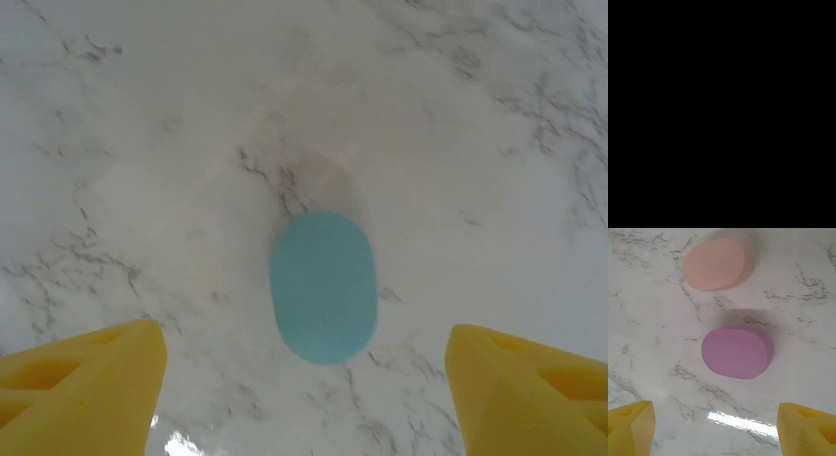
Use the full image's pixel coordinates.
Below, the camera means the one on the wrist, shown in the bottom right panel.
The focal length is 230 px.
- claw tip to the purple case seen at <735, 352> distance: 3.6 in
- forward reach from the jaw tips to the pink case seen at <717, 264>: 4.6 in
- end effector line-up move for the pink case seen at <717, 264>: Right 0.0 in and up 1.5 in
